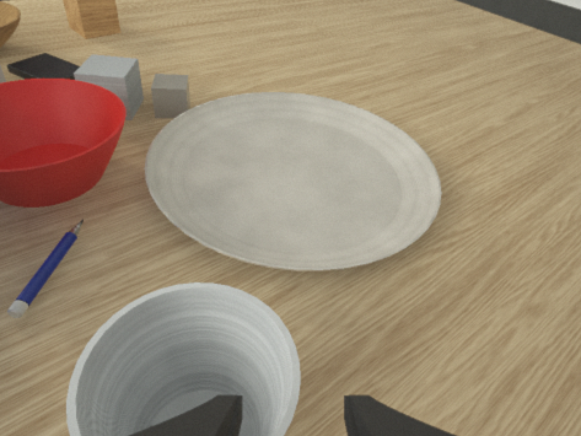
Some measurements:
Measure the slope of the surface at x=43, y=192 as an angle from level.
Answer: ~62 deg
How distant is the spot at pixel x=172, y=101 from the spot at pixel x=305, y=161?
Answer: ~16 centimetres
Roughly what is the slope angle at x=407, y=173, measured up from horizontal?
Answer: ~21 deg
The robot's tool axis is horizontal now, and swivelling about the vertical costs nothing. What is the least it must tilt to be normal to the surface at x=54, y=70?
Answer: ~90 deg
